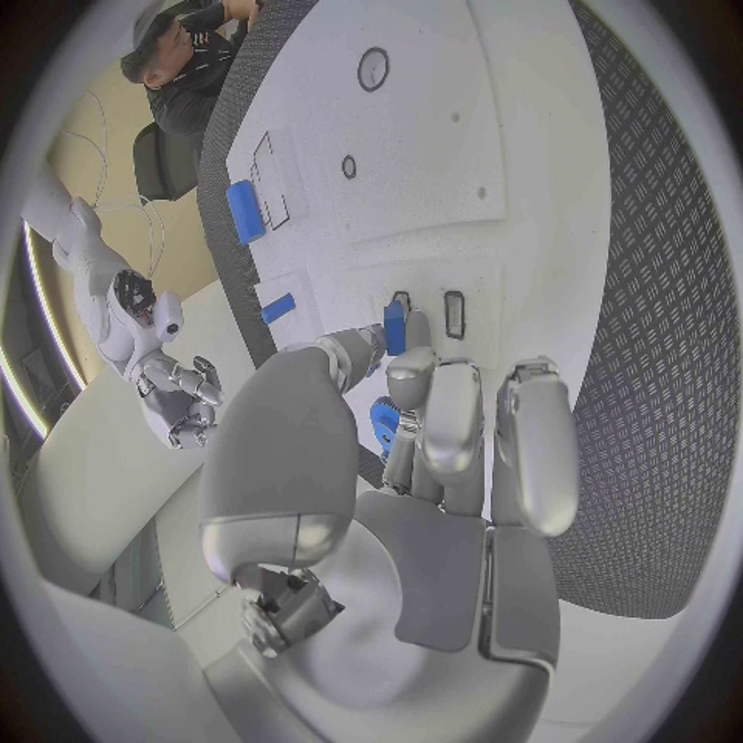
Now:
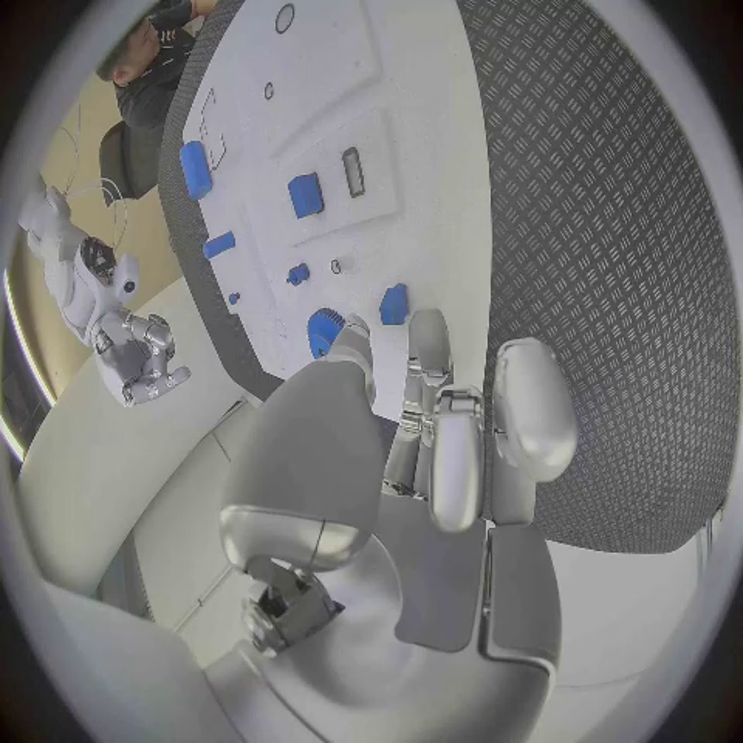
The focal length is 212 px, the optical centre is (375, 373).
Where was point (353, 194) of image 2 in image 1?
[450, 334]
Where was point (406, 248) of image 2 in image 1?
[492, 392]
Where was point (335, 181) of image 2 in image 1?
[430, 312]
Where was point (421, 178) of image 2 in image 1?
[523, 346]
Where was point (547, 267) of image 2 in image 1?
[606, 434]
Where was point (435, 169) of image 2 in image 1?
[539, 344]
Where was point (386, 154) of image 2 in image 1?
[495, 314]
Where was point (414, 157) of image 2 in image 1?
[521, 324]
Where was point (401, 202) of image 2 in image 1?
[498, 357]
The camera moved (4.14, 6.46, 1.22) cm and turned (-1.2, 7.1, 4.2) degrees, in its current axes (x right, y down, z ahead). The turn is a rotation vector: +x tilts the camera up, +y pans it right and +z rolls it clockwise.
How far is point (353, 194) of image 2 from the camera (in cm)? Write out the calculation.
Match in image 1: (450, 334)
Lens distortion: too large to triangulate
Estimated depth ≈ 11.2 cm
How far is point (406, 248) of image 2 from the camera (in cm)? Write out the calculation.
Match in image 1: (492, 392)
Lens distortion: too large to triangulate
Estimated depth ≈ 12.3 cm
